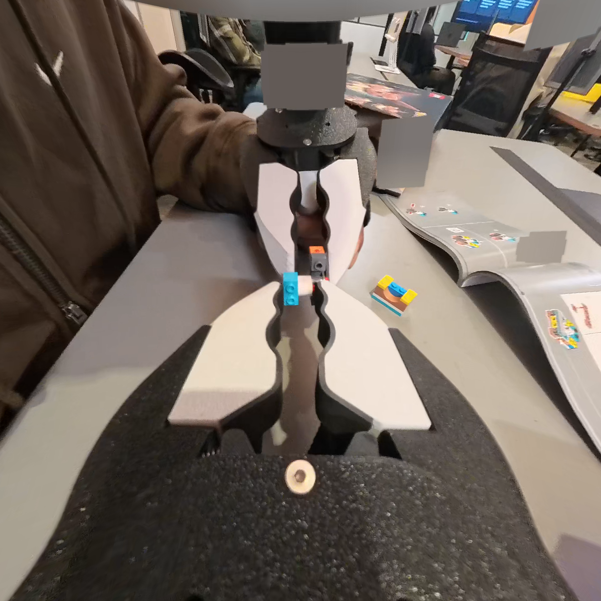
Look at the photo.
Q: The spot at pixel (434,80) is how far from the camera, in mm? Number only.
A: 3278
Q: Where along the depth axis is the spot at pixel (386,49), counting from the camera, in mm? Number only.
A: 2443
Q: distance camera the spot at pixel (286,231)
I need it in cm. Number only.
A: 15.2
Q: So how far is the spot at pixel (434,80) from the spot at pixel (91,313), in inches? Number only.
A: 181.7
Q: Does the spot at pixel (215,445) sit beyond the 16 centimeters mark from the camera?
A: nope
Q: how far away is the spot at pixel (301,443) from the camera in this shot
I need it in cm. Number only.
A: 15.7
